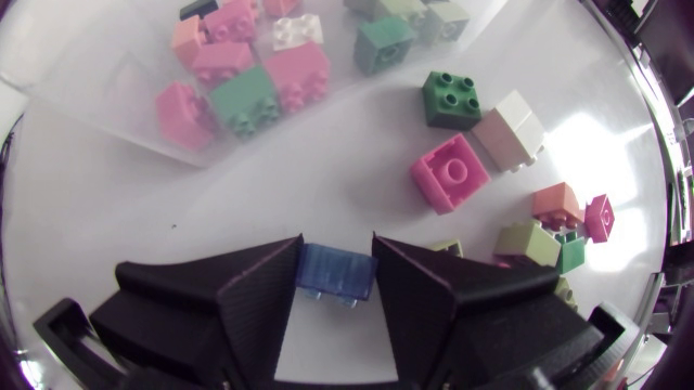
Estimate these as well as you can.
As the crow flies, the blue brick seen at (337,274) to pixel (405,164) is 7.6 cm.
As the crow flies, pixel (157,275) to pixel (478,27) is 21.6 cm.
As the crow flies, pixel (290,179) to pixel (320,160) is 2.0 cm.
As the crow flies, pixel (273,90) to pixel (440,269) is 9.9 cm.
